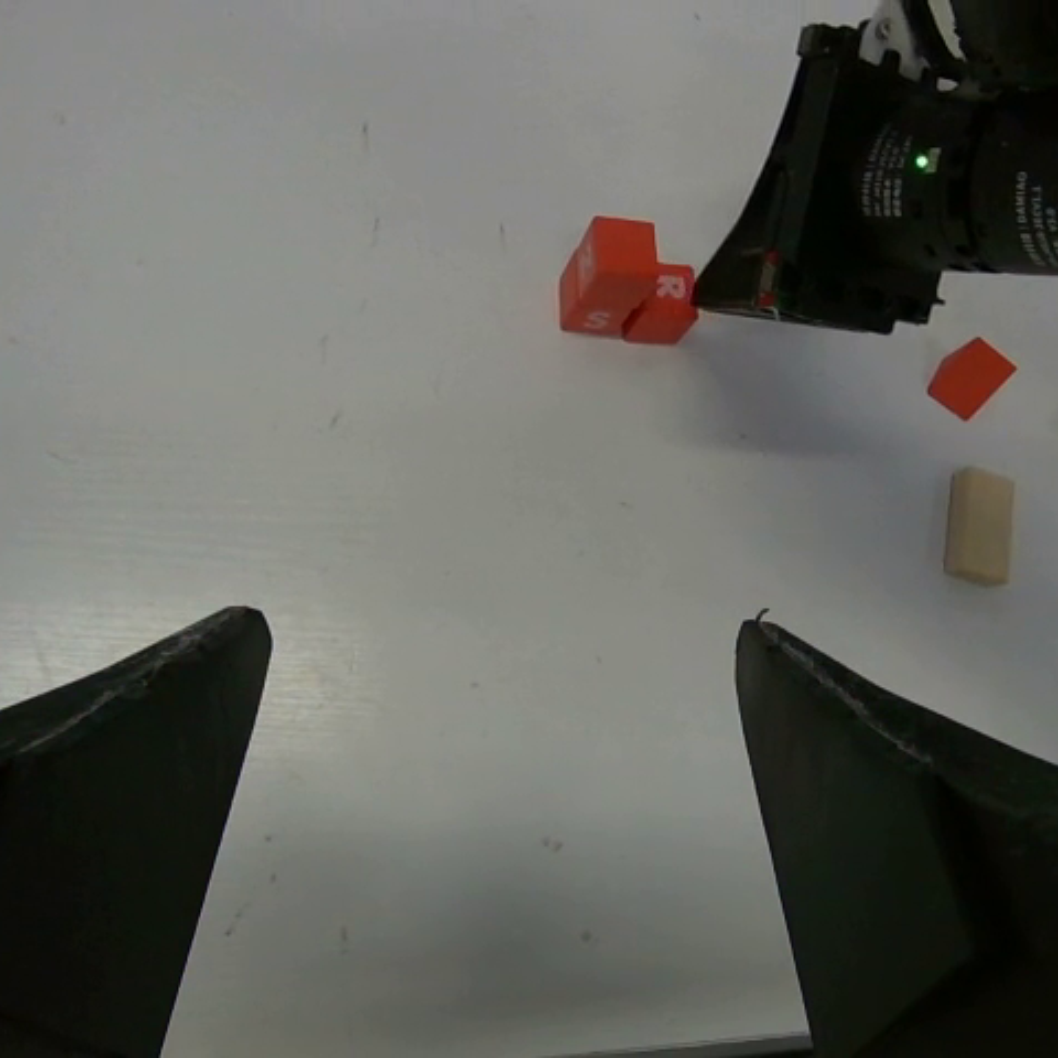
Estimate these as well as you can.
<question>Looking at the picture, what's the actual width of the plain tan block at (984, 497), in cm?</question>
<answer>3.6 centimetres</answer>
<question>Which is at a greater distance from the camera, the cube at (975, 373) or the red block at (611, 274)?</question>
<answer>the cube</answer>
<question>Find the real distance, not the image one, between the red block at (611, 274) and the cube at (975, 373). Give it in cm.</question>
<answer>22.9 centimetres</answer>
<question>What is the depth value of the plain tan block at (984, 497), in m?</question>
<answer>0.461 metres</answer>
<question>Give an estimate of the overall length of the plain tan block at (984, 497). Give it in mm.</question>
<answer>61 millimetres</answer>
